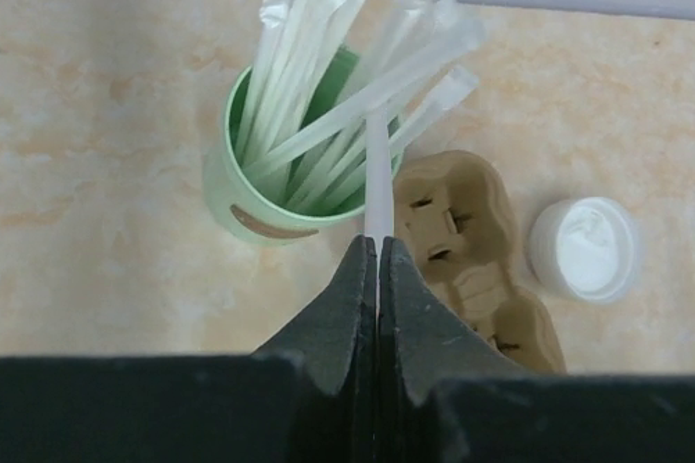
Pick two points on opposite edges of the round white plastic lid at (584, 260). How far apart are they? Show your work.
Actual size ≈ 8.8 cm
Edges: (584, 198), (584, 300)
Size in pixels = 300 − 198 = 102 px
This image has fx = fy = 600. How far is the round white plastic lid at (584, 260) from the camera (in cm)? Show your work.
Depth = focal length × actual size / size in pixels = 600 × 8.8 / 102 = 51.8 cm
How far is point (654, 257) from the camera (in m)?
0.598
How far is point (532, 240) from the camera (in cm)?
53.3
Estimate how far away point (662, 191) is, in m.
0.619
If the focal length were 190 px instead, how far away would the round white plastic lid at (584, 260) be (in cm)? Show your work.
Depth = focal length × actual size / size in pixels = 190 × 8.8 / 102 = 16.4 cm
